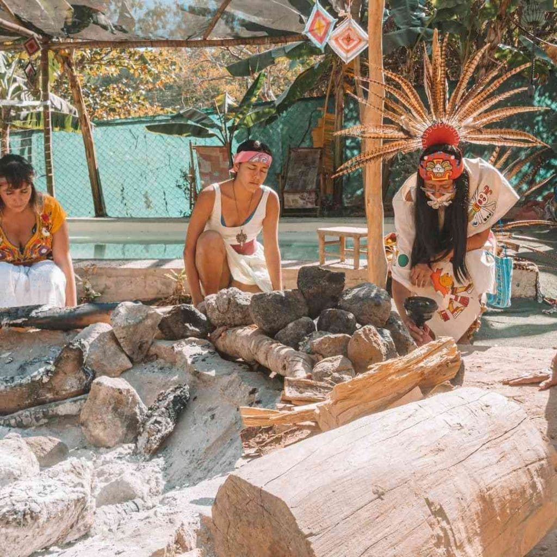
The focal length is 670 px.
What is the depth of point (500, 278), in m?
4.648
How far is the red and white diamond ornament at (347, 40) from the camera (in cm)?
486.3
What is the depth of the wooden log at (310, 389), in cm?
274.8
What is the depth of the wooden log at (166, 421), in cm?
324.0
